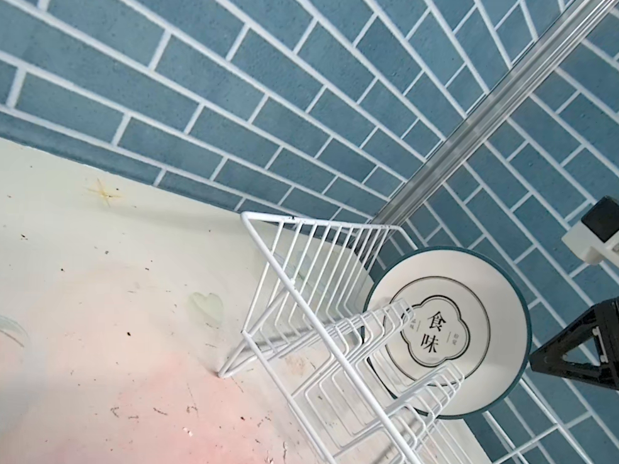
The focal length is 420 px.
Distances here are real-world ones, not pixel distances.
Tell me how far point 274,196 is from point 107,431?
421mm

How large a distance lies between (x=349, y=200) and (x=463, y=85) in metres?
0.22

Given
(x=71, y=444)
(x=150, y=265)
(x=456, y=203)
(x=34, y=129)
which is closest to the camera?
(x=71, y=444)

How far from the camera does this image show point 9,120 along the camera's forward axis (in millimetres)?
380

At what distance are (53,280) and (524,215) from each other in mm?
622

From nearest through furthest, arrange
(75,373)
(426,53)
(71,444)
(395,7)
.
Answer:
(71,444) → (75,373) → (395,7) → (426,53)

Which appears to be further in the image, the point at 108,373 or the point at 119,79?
the point at 119,79

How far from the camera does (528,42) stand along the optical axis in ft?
2.22

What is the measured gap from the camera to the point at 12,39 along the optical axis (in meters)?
0.35

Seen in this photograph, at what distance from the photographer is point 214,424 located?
11.35 inches

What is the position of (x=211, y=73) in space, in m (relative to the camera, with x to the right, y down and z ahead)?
(-0.099, -0.139, 0.452)

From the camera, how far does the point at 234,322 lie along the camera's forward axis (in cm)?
38.7

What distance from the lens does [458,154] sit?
730 millimetres

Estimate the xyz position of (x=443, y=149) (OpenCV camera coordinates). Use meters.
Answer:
(0.214, -0.114, 0.738)

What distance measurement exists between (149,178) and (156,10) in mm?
161

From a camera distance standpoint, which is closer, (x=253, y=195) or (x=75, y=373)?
(x=75, y=373)

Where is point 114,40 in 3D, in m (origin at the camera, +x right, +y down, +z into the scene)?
(-0.166, -0.145, 0.387)

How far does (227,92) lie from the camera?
1.553 feet

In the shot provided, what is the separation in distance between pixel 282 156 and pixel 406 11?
20.1 cm

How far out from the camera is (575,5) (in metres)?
0.66

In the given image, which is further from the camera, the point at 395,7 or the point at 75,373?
the point at 395,7

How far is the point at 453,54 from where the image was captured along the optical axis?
2.012 ft

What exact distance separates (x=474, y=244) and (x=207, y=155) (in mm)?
435
